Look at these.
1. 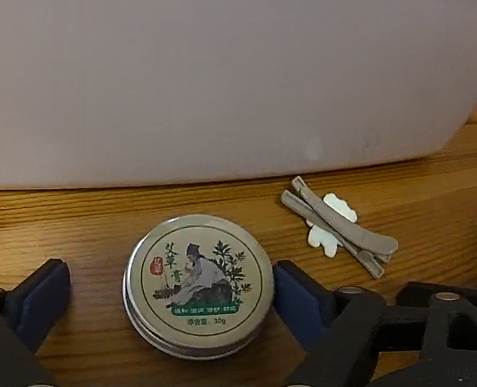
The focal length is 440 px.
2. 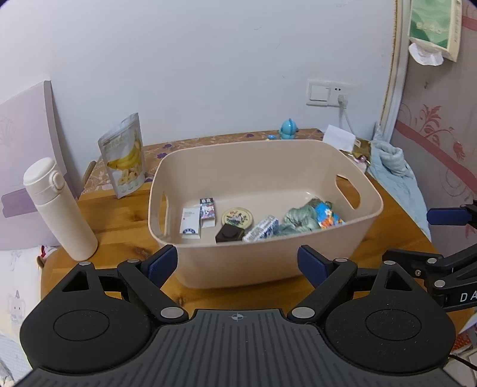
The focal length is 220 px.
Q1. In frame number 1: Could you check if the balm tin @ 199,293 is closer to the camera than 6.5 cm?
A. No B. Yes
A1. A.

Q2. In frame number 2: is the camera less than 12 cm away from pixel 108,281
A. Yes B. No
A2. A.

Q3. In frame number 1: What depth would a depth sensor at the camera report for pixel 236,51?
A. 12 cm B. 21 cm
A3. A.

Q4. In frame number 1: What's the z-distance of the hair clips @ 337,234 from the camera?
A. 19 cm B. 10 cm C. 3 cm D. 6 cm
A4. A.

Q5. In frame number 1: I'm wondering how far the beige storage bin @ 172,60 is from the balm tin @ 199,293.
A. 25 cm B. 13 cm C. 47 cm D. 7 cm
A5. D.

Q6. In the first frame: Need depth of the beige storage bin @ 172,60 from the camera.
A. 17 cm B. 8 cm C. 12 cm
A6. C.

